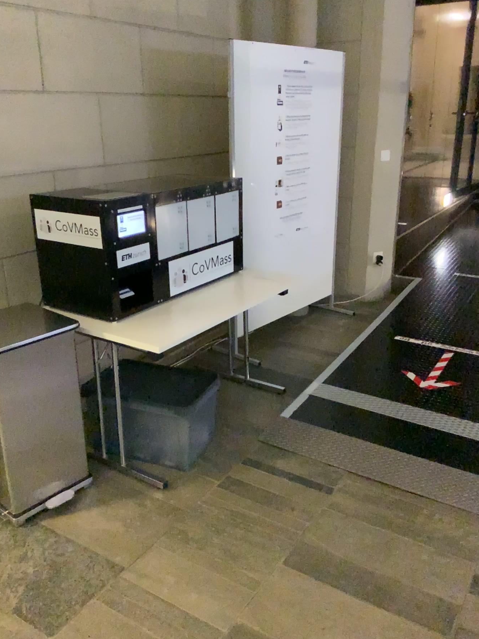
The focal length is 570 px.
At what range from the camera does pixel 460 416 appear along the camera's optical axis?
2.95 m

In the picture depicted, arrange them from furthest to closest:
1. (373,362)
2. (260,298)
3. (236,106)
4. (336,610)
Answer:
(373,362) → (236,106) → (260,298) → (336,610)

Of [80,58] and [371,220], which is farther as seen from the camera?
[371,220]

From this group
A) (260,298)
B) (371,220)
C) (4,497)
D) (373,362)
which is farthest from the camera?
(371,220)

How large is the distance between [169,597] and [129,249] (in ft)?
4.41

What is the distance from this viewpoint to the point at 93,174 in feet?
10.8

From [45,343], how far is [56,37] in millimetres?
1702

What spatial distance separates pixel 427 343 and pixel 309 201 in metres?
1.30

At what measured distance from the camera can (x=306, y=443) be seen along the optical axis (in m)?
2.83

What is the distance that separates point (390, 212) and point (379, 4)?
1.56 m

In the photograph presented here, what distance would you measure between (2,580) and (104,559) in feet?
1.16

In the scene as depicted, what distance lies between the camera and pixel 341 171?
179 inches

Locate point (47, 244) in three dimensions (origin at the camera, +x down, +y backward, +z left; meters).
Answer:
(-0.32, -2.46, 0.83)

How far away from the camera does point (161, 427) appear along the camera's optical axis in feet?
8.60

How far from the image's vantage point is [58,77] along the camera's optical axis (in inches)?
116

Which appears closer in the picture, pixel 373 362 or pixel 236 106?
pixel 236 106

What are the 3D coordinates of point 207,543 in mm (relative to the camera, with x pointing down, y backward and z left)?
(849, -2192, 124)

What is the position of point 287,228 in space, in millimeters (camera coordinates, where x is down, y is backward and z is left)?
(-635, -3981, -336)

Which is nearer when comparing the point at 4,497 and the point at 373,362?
the point at 4,497

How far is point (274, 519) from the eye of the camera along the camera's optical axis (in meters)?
2.31

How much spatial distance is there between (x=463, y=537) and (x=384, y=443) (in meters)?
0.64

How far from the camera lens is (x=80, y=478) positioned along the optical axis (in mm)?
2518

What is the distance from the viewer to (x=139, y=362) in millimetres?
2830
